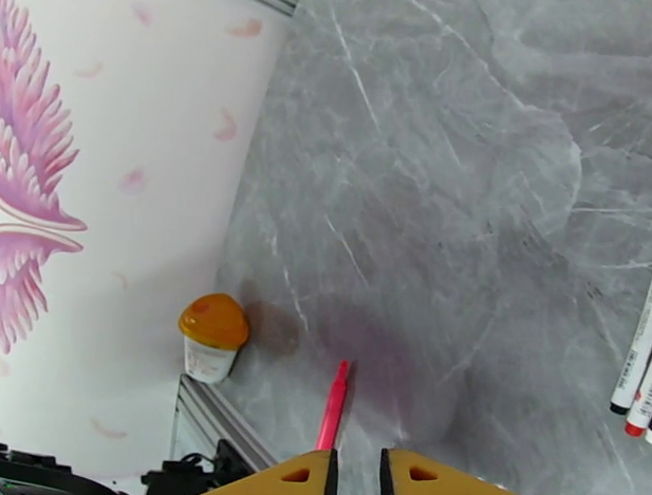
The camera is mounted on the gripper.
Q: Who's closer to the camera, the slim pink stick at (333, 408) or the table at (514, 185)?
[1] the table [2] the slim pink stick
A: 1
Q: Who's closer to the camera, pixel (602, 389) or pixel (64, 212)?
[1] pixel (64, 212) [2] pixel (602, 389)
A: 2
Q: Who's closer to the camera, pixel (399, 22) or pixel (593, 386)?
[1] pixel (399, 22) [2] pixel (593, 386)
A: 2
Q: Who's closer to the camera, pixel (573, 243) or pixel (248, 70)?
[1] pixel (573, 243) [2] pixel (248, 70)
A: 1
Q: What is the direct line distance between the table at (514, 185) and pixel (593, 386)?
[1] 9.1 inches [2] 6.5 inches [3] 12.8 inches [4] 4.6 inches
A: 2
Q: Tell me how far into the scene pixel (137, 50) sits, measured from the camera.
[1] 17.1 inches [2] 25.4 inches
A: 2
